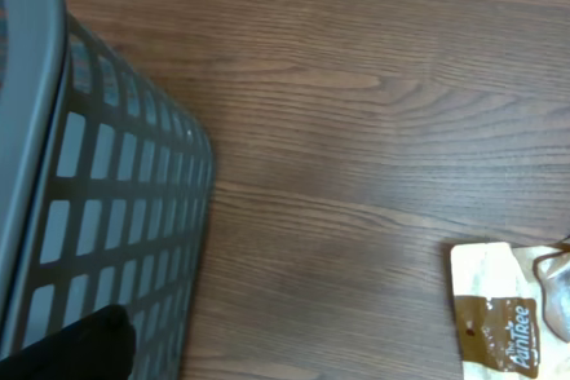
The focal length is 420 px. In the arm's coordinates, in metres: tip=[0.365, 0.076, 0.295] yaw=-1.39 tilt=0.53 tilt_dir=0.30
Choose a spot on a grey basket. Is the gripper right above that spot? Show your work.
Grey basket: at (71, 159)
Where the gripper would land: (361, 242)
Offset right in the image ≈ -0.114 m
Offset up in the image ≈ 0.047 m
Image right, in the arm's axes = (cos(yaw), sin(yaw)) = (cos(-1.39), sin(-1.39)) = (0.180, -0.984)
Image up, in the arm's axes = (-sin(yaw), cos(yaw)) = (0.984, 0.180)
Move = offset right * image right + offset up * image up = -0.114 * (0.180, -0.984) + 0.047 * (0.984, 0.180) = (0.026, 0.121) m
Goal = tip + move = (0.365, 0.076) + (0.026, 0.121) = (0.391, 0.197) m
Length of the move = sqrt(0.026^2 + 0.121^2) = 0.124 m
Lined up (within 0.02 m)? 0.124 >= 0.02, so no
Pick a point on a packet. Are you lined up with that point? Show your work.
Packet: at (534, 291)
Where the gripper would land: (361, 242)
Offset right in the image ≈ 0.141 m
Offset up in the image ≈ -0.034 m
Image right, in the arm's axes = (cos(yaw), sin(yaw)) = (cos(-1.39), sin(-1.39)) = (0.180, -0.984)
Image up, in the arm's axes = (-sin(yaw), cos(yaw)) = (0.984, 0.180)
Move = offset right * image right + offset up * image up = 0.141 * (0.180, -0.984) + (-0.034) * (0.984, 0.180) = (-0.008, -0.145) m
Goal = tip + move = (0.365, 0.076) + (-0.008, -0.145) = (0.357, -0.069) m
Length of the move = sqrt((-0.008)^2 + (-0.145)^2) = 0.145 m
Lined up (within 0.02 m)? 0.145 >= 0.02, so no
